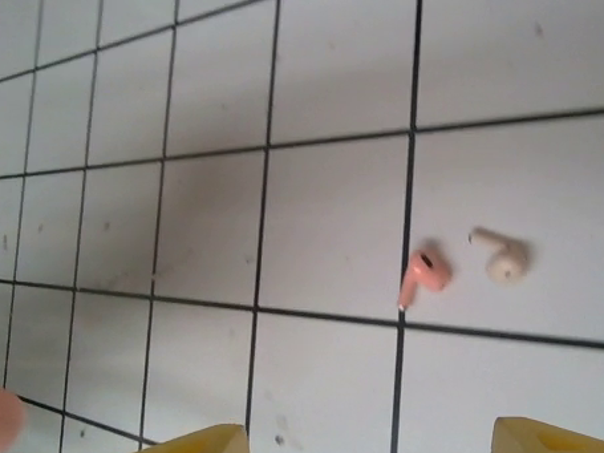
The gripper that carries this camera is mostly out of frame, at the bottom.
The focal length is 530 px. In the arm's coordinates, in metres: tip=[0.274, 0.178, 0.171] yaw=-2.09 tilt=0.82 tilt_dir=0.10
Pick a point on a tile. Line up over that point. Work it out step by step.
Tile: at (344, 63)
Where the gripper would land: (561, 386)
Offset right in the image ≈ -0.102 m
Offset up in the image ≈ 0.178 m
Image right, in the arm's axes = (cos(yaw), sin(yaw)) = (cos(-2.09), sin(-2.09)) = (-0.496, -0.868)
Image up, in the arm's axes = (-sin(yaw), cos(yaw)) = (0.868, -0.496)
Move = offset right · image right + offset up · image up = -0.102 · (-0.496, -0.868) + 0.178 · (0.868, -0.496) = (0.205, 0.000) m
New position = tip + move = (0.274, 0.178) + (0.205, 0.000) = (0.479, 0.178) m
Distance to move = √(0.205² + 0.000²) = 0.205 m
Lined up to begin with (within 0.02 m)? 0.205 ≥ 0.02, so no
